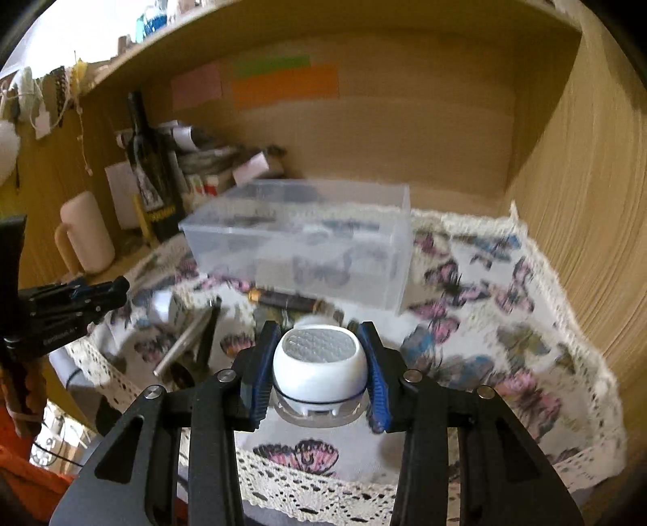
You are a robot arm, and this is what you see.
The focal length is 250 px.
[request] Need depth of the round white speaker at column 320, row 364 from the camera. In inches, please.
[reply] 3.5 inches
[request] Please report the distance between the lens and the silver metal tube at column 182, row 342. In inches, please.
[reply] 8.1 inches
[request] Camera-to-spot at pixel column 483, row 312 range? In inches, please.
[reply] 8.6 inches
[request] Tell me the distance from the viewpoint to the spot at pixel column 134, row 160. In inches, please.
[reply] 12.1 inches
